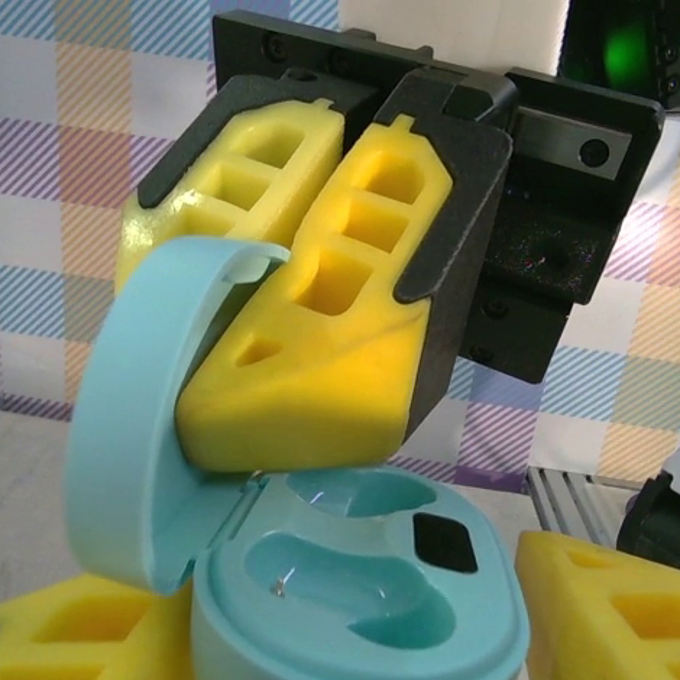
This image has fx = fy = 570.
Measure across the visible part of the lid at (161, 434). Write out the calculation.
True size ≈ 3.8 cm
Endpoints: (134, 585), (198, 238)
Size in pixels = √((198 − 134)² + (585 − 238)²) = 353 px
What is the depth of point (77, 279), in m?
0.711
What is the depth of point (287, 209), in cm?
9.2
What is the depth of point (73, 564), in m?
0.453
